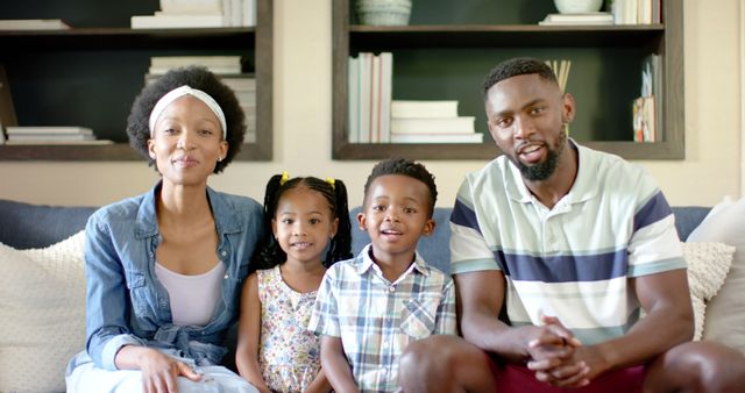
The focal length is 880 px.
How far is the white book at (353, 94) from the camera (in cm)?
295.1
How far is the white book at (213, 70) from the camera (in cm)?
301.8
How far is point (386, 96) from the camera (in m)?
2.932
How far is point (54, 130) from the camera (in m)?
3.012
